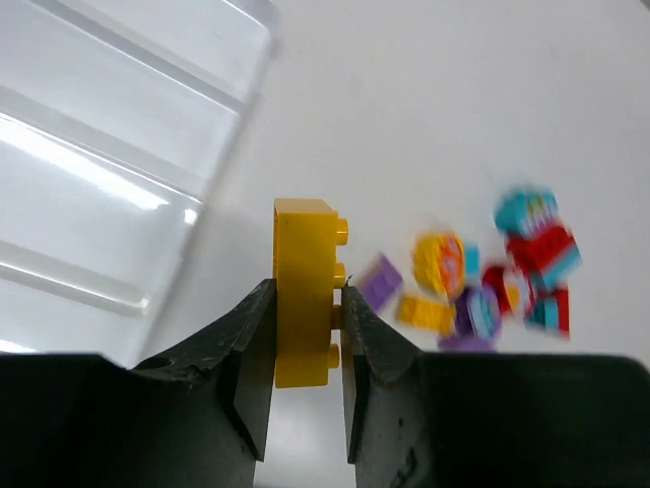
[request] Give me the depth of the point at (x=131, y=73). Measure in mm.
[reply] 303 mm
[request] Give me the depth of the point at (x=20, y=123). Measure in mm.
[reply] 279 mm
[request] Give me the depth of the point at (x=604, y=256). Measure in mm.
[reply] 524 mm
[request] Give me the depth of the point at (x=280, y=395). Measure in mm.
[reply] 371 mm
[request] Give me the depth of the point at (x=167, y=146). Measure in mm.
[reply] 316 mm
